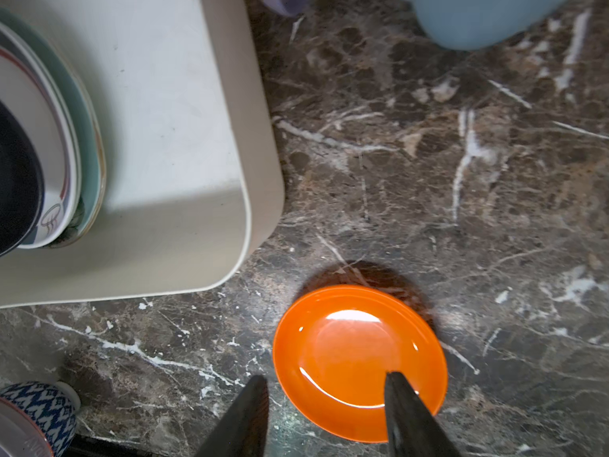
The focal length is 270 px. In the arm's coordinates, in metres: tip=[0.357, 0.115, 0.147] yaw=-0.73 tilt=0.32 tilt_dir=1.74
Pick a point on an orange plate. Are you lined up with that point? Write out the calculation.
Orange plate: pixel (349, 334)
Spot straight below the gripper: (365, 256)
Error right in the picture ≈ -0.012 m
Error up in the picture ≈ -0.072 m
Picture right, in the arm's axes = (cos(yaw), sin(yaw)) = (cos(-0.73), sin(-0.73)) = (0.745, -0.667)
Picture up, in the arm's axes = (-sin(yaw), cos(yaw)) = (0.667, 0.745)
Move = error right × picture right + error up × picture up = -0.012 × (0.745, -0.667) + (-0.072) × (0.667, 0.745) = (-0.057, -0.046) m
Goal = tip + move = (0.357, 0.115) + (-0.057, -0.046) = (0.300, 0.069) m
Length of the move = √((-0.057)² + (-0.046)²) = 0.073 m
Lined up (within 0.02 m)? 0.073 ≥ 0.02, so no
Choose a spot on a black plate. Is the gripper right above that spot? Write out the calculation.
Black plate: pixel (11, 197)
Spot straight below the gripper: (365, 256)
Error right in the picture ≈ -0.260 m
Error up in the picture ≈ 0.048 m
Picture right, in the arm's axes = (cos(yaw), sin(yaw)) = (cos(-0.73), sin(-0.73)) = (0.745, -0.667)
Picture up, in the arm's axes = (-sin(yaw), cos(yaw)) = (0.667, 0.745)
Move = error right × picture right + error up × picture up = -0.260 × (0.745, -0.667) + 0.048 × (0.667, 0.745) = (-0.162, 0.209) m
Goal = tip + move = (0.357, 0.115) + (-0.162, 0.209) = (0.195, 0.324) m
Length of the move = √((-0.162)² + 0.209²) = 0.264 m
Lined up (within 0.02 m)? 0.264 ≥ 0.02, so no
